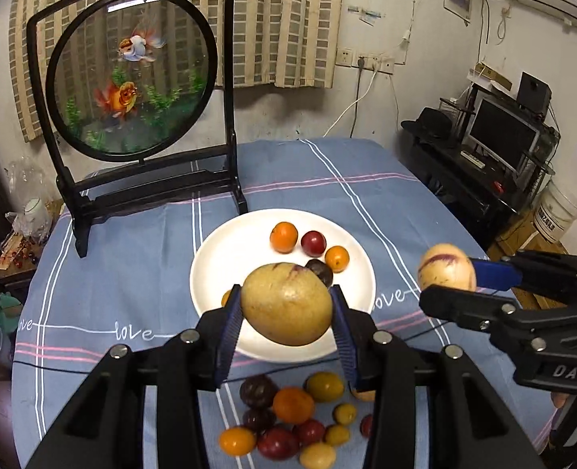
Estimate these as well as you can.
### What's the camera depth reading for the white plate at pixel (221, 262) in cm? Answer in a sentence.
The depth is 35.5 cm.

### Of the two, the surface at (212, 149) and the blue striped cloth at pixel (133, 278), which one is farther back? Answer in a sentence.
The surface at (212, 149), it's more distant.

### How far away does the black-framed round screen at pixel (133, 73) sit from the point where this was shot in cm? Tell me briefly.
Roughly 26.0 cm from the viewpoint.

### Depth to the surface at (454, 279), please. Use cm. Tell me briefly.
Looks like 10.4 cm.

### Is the surface at (301, 90) less than 50 cm out from the lens?
nope

